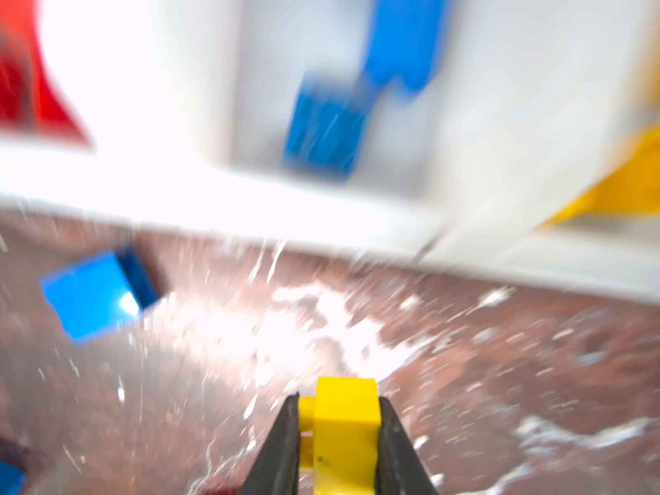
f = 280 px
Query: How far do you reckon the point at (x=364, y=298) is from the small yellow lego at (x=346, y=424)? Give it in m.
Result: 0.088 meters
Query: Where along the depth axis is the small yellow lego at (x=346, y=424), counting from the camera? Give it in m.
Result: 0.076 meters
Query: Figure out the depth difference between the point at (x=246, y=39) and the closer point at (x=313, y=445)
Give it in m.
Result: 0.052 meters
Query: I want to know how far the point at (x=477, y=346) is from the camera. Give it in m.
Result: 0.169 meters
